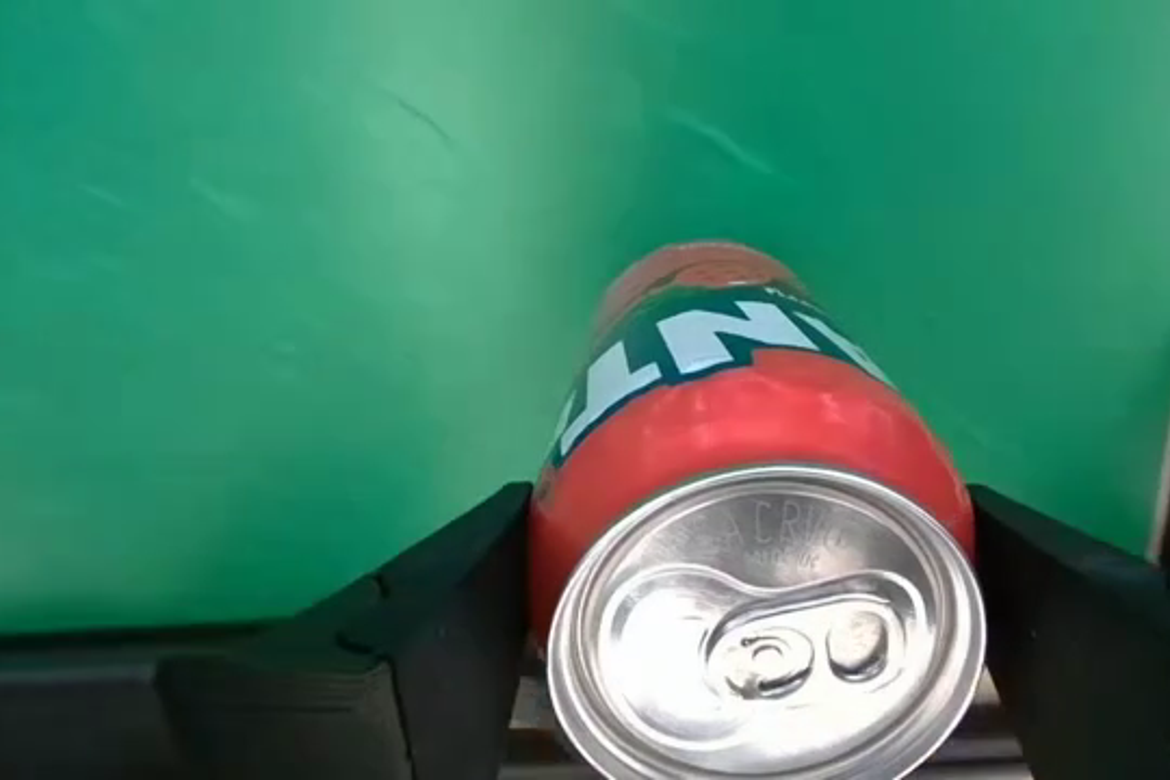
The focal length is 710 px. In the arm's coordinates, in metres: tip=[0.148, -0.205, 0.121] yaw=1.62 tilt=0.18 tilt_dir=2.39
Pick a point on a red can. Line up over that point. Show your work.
Red can: pixel (755, 540)
Going straight down, the gripper lands at: (747, 519)
Error right in the picture ≈ -0.005 m
Error up in the picture ≈ 0.007 m, after correcting for the viewing angle (in raw pixels, the point is below the landing spot)
Picture right, in the arm's axes = (cos(yaw), sin(yaw)) = (cos(1.62), sin(1.62)) = (-0.049, 0.999)
Picture up, in the arm's axes = (-sin(yaw), cos(yaw)) = (-0.999, -0.049)
Move = error right × picture right + error up × picture up = -0.005 × (-0.049, 0.999) + 0.007 × (-0.999, -0.049) = (-0.007, -0.005) m
Goal = tip + move = (0.148, -0.205) + (-0.007, -0.005) = (0.141, -0.210) m
Distance to move = √((-0.007)² + (-0.005)²) = 0.009 m
Lined up already (within 0.02 m)? 0.009 < 0.02, so yes
